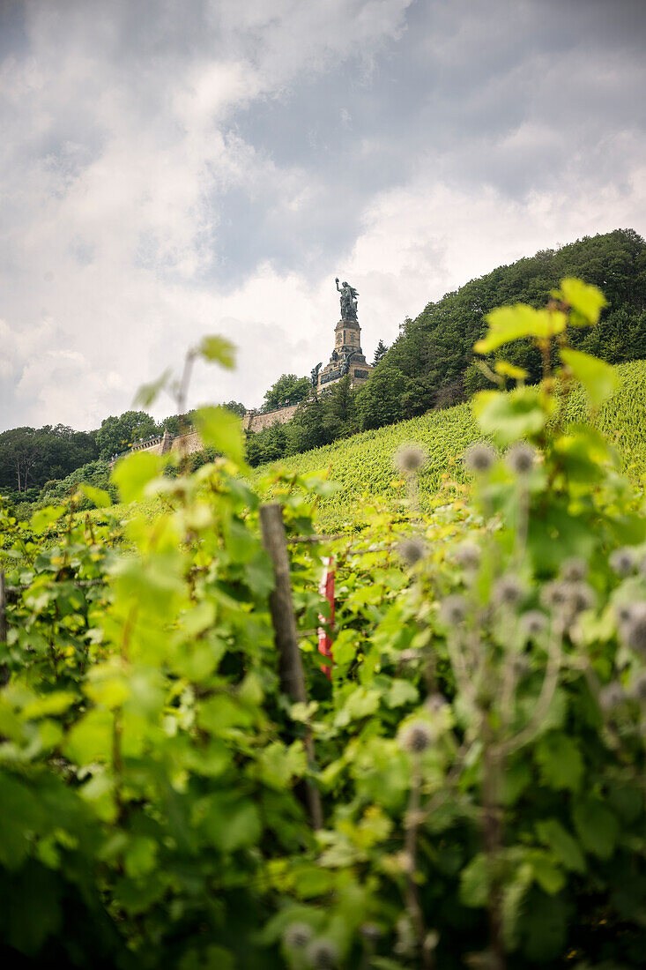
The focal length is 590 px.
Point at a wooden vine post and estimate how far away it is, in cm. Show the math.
Location: (286, 632)
Edge pixels: (269, 504), (315, 827)
Size in pixels = sqrt((315 - 269)**2 + (827 - 504)**2) = 326 px
True size ~ 123.8 cm
Depth = focal length * true size / size in pixels = 590 * 123.8 / 326 = 224.1 cm
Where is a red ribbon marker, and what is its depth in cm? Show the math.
Location: (330, 597)
Edge pixels: (328, 679), (330, 555)
Size in pixels = sqrt((330 - 328)**2 + (679 - 555)**2) = 124 px
True size ~ 53.3 cm
Depth = focal length * true size / size in pixels = 590 * 53.3 / 124 = 253.6 cm
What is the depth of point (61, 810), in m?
1.923
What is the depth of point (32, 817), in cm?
190.7
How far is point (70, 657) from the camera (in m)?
2.668
